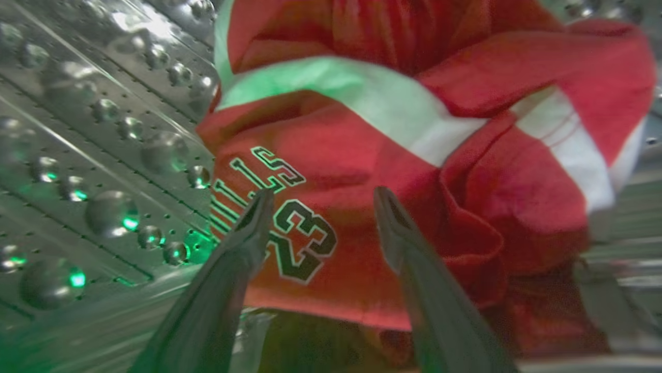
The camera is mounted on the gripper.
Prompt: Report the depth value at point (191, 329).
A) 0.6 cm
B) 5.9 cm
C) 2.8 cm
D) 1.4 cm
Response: B

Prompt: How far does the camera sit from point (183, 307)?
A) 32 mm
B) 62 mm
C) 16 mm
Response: B

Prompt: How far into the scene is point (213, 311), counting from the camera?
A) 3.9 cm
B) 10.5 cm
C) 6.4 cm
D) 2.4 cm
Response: C

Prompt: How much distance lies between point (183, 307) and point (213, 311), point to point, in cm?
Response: 0.7 cm.

